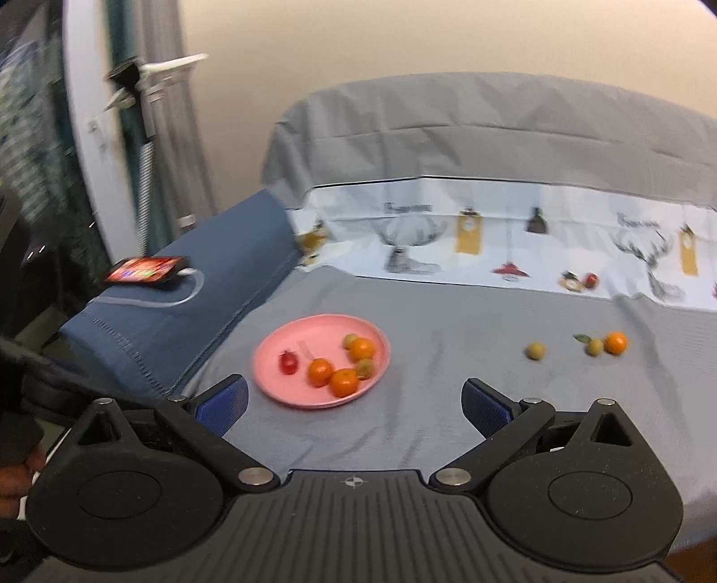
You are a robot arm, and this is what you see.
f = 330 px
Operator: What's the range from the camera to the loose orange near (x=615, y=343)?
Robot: 41 cm
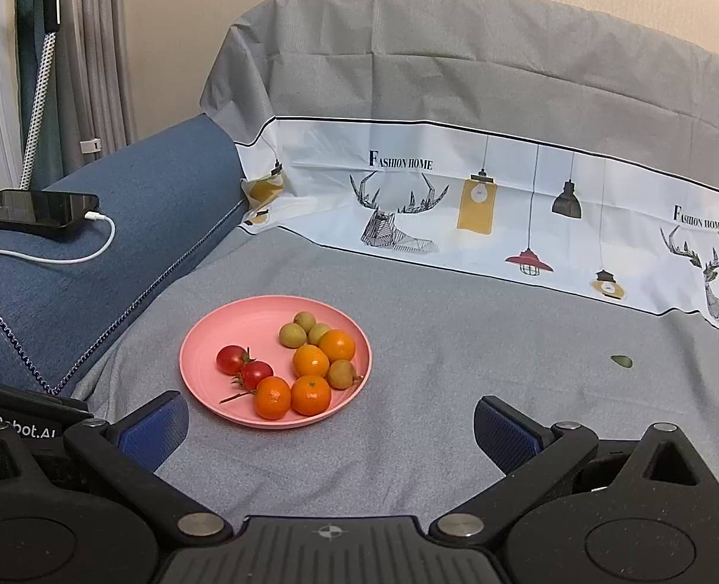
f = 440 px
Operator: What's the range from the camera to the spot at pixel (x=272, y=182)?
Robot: 76 cm
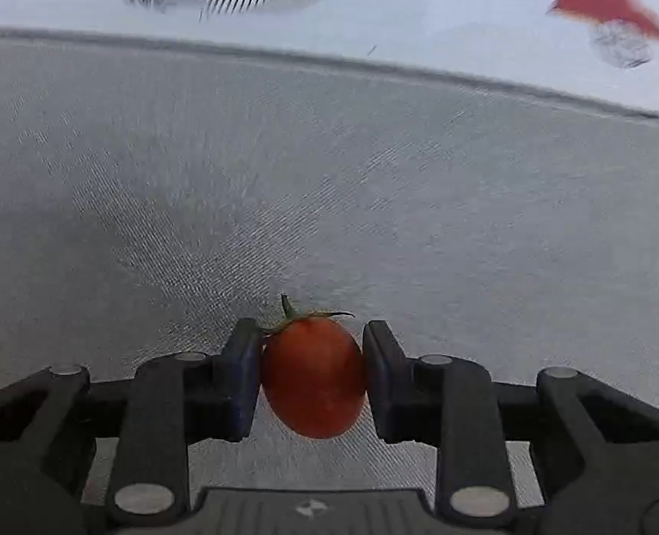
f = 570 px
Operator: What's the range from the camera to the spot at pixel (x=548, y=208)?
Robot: 23 cm
